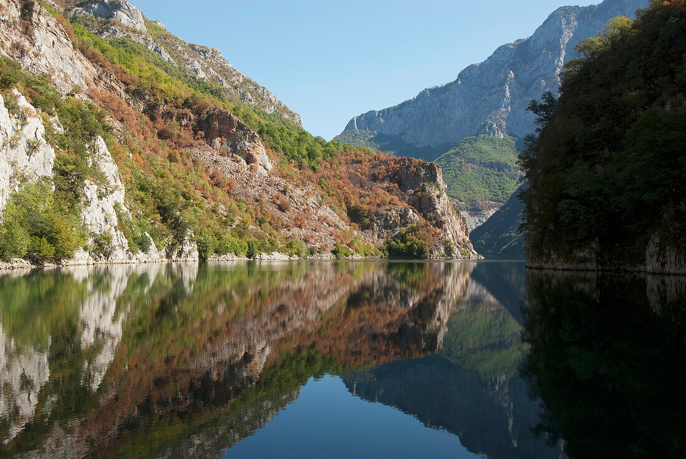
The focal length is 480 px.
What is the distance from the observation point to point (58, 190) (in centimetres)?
5028

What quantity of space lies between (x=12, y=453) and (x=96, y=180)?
56.8 metres

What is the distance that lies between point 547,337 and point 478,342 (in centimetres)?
186

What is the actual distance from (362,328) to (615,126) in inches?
1549

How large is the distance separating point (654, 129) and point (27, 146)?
173 ft

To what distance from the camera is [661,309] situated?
691 inches

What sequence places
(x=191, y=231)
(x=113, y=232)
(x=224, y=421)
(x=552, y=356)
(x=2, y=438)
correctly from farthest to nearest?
(x=191, y=231) → (x=113, y=232) → (x=552, y=356) → (x=224, y=421) → (x=2, y=438)

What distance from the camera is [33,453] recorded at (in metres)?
5.82

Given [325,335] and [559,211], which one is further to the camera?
[559,211]

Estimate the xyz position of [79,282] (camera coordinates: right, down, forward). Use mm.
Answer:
(-15277, 3092, 28000)

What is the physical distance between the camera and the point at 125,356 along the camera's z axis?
1059cm

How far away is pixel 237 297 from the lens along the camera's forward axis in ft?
74.2

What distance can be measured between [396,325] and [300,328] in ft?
11.0

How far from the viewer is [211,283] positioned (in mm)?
30609

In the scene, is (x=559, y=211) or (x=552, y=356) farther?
(x=559, y=211)

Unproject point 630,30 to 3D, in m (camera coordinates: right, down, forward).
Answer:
(29.26, -20.26, 49.09)

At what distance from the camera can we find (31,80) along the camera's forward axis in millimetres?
56156

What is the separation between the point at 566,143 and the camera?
46.6 meters

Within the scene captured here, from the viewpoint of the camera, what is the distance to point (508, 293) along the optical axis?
28.7m

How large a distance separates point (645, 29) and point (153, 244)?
61053 millimetres

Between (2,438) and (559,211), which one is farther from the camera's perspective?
(559,211)

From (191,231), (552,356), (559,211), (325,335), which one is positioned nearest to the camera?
(552,356)

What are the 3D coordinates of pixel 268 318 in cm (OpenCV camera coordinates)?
(-257, 309, 1666)
